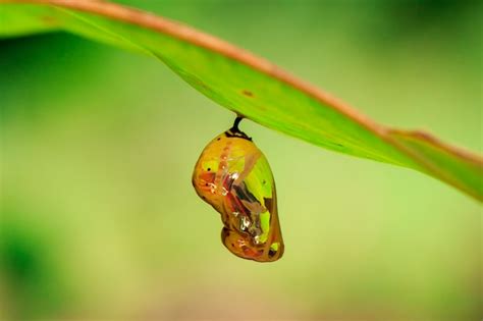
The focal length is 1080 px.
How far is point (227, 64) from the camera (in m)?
0.100
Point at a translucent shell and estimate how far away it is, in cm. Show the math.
Location: (240, 196)
Edges: (218, 136), (265, 261)
Size in pixels = sqrt((265 - 218)**2 + (261 - 136)**2) = 134 px
True size ~ 2.0 cm
Distance from the camera = focal length * true size / size in pixels = 1080 * 2.0 / 134 = 16.1 cm
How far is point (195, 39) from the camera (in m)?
0.098
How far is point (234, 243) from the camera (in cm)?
17.3
